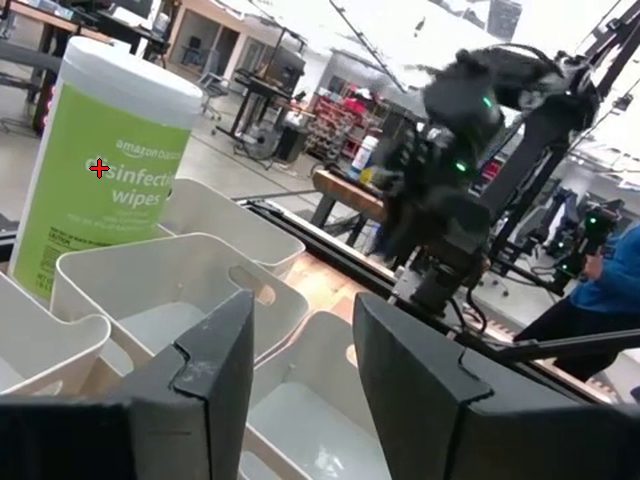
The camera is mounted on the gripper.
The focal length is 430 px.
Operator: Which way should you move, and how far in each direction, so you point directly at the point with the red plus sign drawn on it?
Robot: 0.133 m left / 0.000 m up.
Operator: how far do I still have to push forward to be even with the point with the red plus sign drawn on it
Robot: About 0.213 m.
